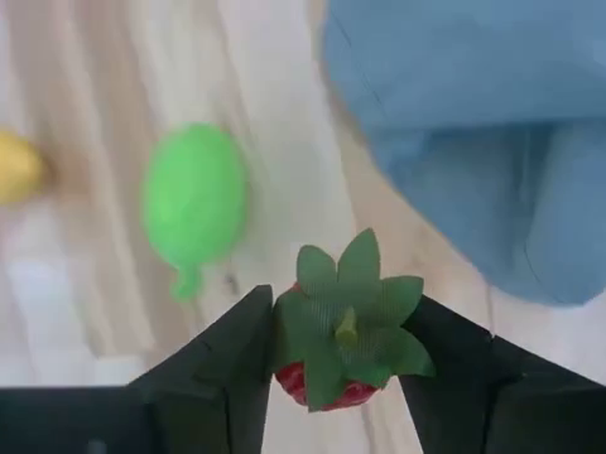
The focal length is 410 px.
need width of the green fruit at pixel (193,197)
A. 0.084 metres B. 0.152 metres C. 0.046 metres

C.

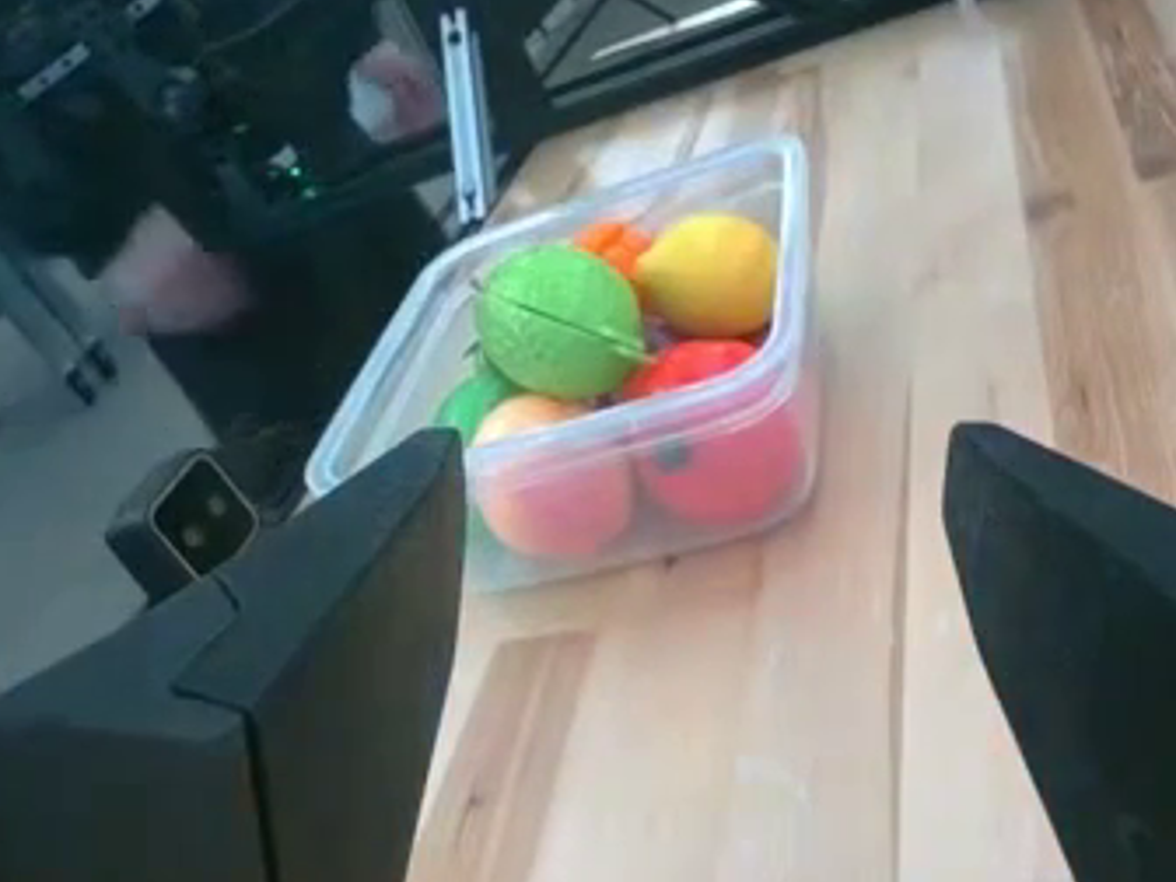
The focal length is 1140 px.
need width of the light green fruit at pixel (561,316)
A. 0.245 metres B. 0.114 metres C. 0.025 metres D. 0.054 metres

D.

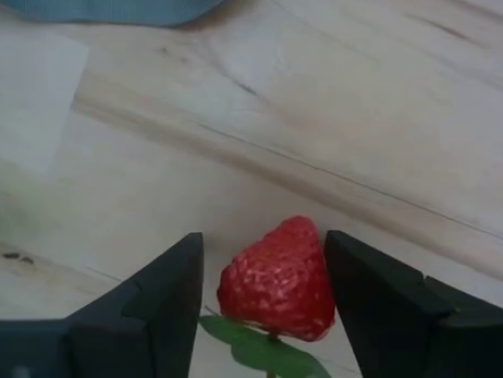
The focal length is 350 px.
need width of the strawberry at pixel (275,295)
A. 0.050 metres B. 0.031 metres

B.

